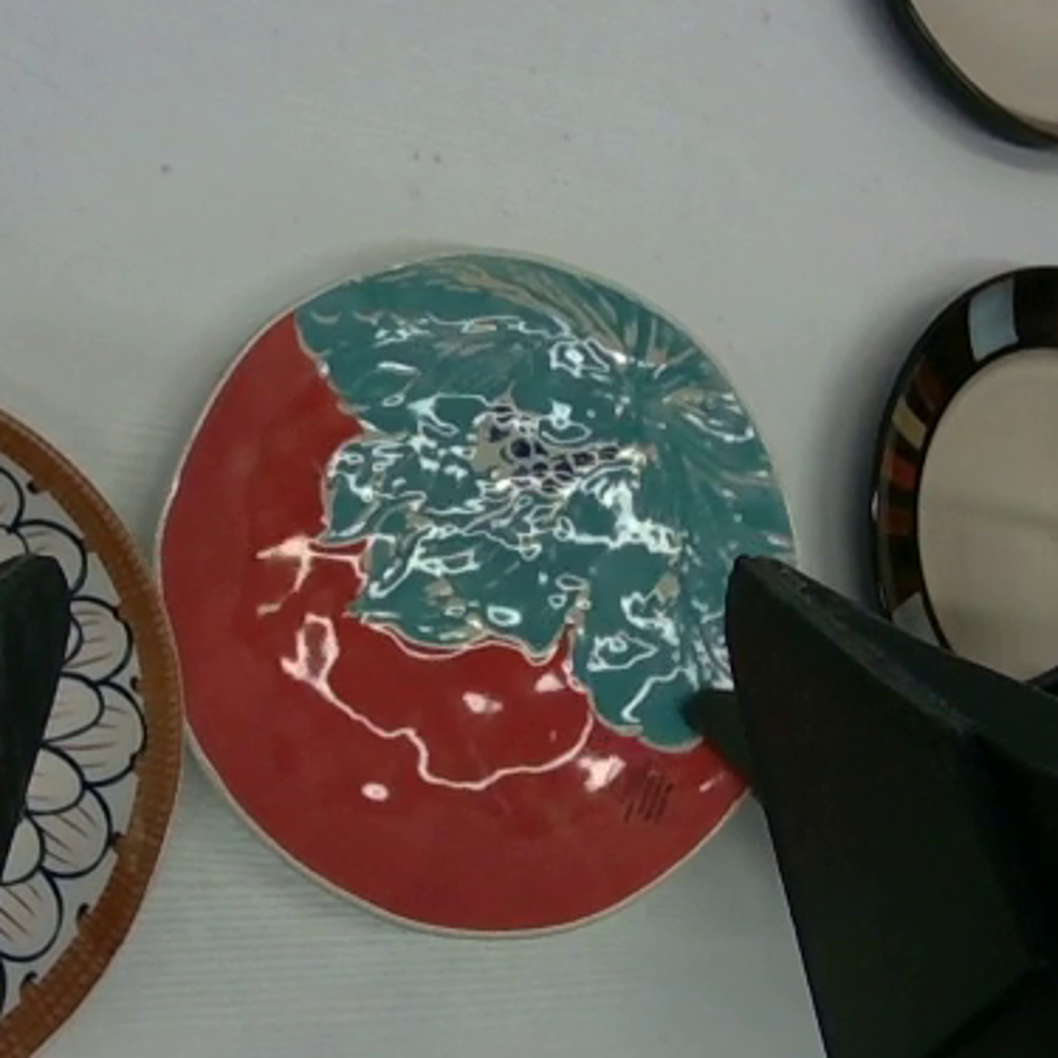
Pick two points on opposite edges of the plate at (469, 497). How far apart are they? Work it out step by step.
True span ≈ 21.0 cm
Edges: (402, 917), (532, 261)
Span in the image = √((532 − 402)² + (917 − 261)²) = 669 px
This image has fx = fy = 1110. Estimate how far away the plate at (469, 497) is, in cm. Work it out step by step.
Depth = focal length × true span ÷ span in the image = 1110 × 21.0 ÷ 669 = 34.8 cm
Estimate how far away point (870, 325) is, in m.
0.432
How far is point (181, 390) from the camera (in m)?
0.338
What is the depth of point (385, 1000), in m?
0.331
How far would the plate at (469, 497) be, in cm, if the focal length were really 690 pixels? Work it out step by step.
Depth = focal length × true span ÷ span in the image = 690 × 21.0 ÷ 669 = 21.7 cm
